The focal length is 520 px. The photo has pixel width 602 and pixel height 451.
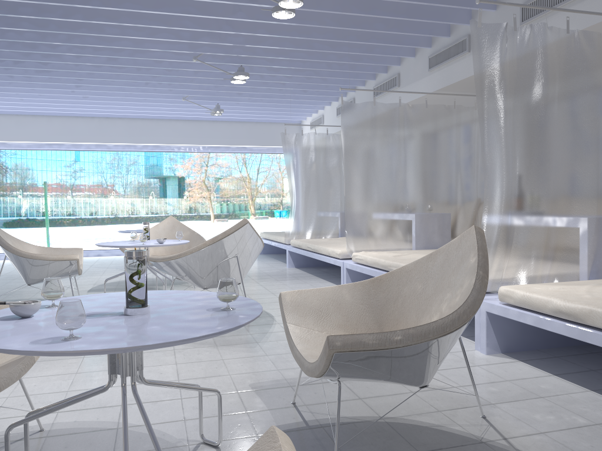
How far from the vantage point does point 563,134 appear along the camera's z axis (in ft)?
10.1

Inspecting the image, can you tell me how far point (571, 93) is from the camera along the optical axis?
3.09 m

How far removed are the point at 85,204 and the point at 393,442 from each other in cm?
1016

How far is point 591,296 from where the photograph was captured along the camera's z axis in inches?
94.5

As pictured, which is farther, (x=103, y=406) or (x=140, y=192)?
(x=140, y=192)

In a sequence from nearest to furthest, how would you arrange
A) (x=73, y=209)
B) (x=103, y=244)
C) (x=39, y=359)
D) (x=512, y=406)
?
1. (x=512, y=406)
2. (x=39, y=359)
3. (x=103, y=244)
4. (x=73, y=209)

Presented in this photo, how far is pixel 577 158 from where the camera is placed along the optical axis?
122 inches

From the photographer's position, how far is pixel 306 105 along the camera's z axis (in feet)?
28.3

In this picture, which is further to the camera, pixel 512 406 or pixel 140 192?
pixel 140 192

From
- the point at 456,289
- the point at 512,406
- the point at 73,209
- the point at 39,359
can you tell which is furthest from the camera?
the point at 73,209

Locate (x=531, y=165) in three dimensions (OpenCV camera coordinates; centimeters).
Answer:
(134, -35, 302)

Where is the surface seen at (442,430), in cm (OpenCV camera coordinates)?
(53, 76, 194)

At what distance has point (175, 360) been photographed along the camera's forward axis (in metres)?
2.89

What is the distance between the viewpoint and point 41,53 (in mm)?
5631

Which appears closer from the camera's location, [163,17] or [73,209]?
[163,17]

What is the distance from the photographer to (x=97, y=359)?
115 inches

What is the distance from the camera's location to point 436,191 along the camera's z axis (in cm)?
533

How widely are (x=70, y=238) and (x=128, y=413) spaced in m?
9.44

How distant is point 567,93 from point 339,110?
199 inches

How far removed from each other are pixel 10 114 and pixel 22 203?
91.2 inches

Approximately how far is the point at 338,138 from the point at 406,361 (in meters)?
5.98

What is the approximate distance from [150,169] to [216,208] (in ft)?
5.28

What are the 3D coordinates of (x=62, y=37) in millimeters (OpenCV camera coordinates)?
(-2312, -1823, 5044)
